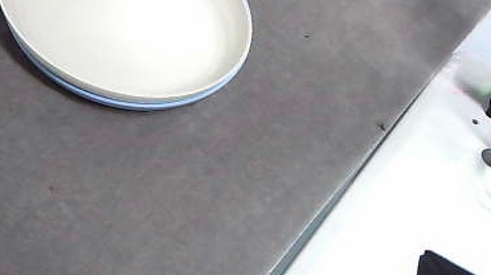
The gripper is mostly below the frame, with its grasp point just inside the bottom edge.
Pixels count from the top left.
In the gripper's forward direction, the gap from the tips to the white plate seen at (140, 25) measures 39 cm.
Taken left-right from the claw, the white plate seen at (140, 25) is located 5 cm left.
